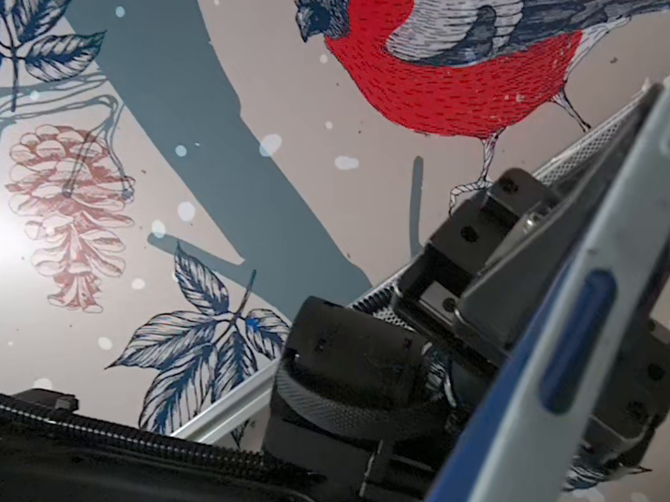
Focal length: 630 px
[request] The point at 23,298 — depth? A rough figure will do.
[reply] The camera is 692 millimetres from the point at 23,298.
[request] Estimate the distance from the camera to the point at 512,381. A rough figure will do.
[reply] I'd say 82 millimetres.
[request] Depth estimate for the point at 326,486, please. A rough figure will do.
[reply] 270 millimetres or so.
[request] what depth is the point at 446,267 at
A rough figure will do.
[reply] Maybe 224 millimetres.
